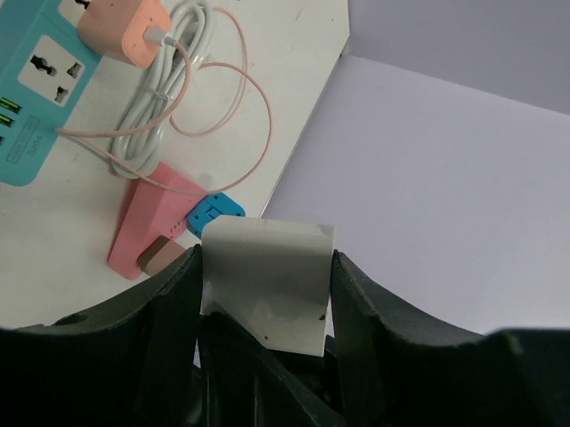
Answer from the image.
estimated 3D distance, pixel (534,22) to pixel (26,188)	73 cm
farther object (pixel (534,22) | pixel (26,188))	pixel (534,22)
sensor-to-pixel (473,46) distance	66 cm
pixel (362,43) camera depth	80 cm
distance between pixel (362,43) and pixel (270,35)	40 cm
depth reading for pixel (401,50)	76 cm
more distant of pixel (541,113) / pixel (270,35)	pixel (541,113)
